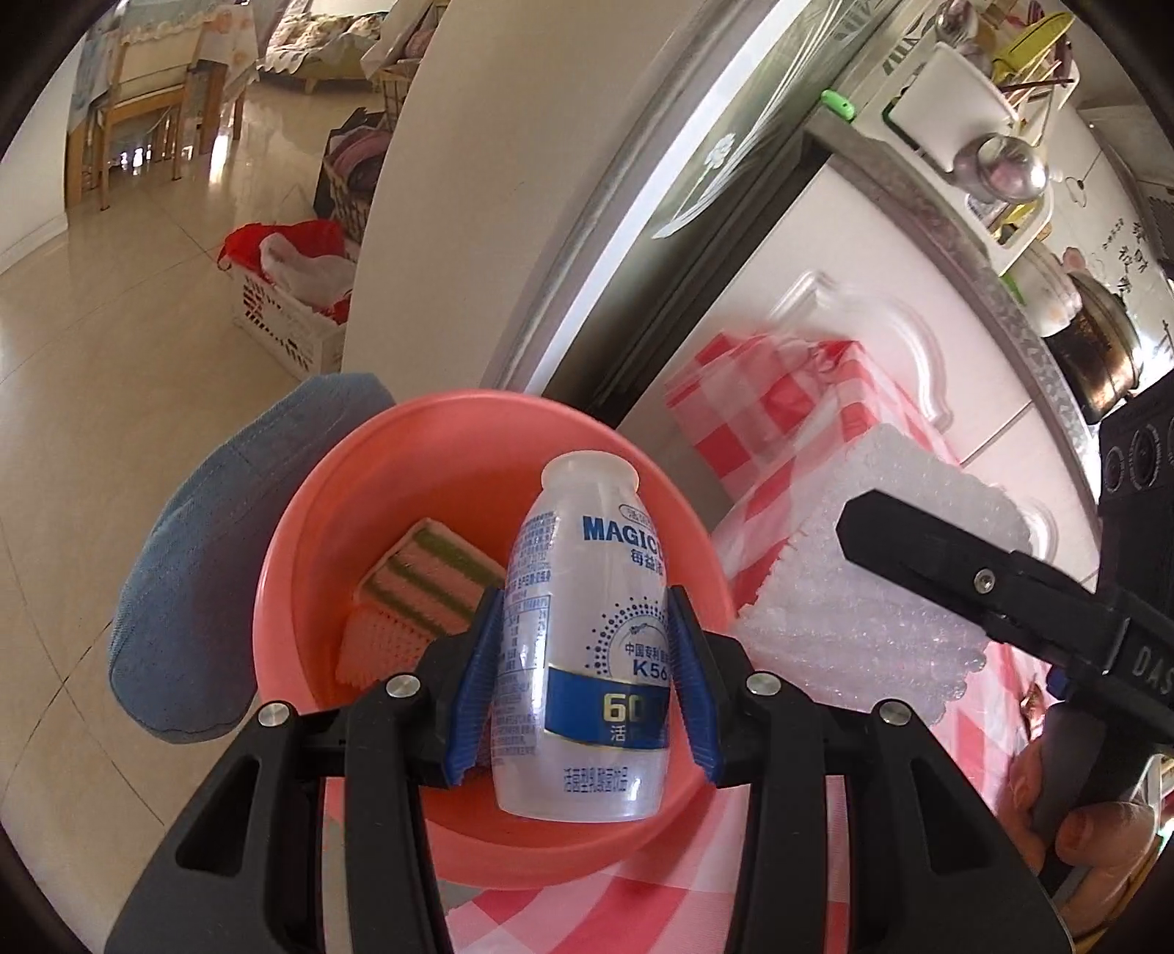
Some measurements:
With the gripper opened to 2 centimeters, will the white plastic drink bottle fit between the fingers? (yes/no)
No
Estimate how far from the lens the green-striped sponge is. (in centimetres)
28.8 centimeters
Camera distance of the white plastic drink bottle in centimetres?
8.8 centimeters
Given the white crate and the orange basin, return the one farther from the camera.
The white crate
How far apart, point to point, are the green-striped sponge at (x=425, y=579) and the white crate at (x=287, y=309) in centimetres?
69.1 centimeters
